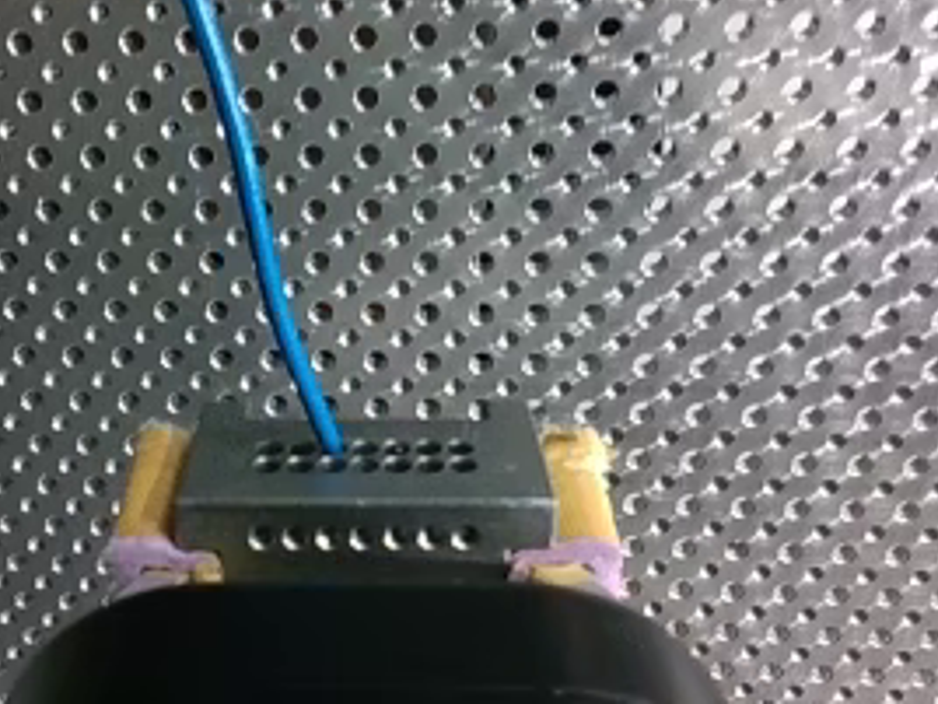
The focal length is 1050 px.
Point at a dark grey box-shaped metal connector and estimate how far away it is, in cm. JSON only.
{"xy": [414, 509], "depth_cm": 11.2}
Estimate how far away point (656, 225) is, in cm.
36.9
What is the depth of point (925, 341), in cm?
37.5
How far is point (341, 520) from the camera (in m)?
0.113
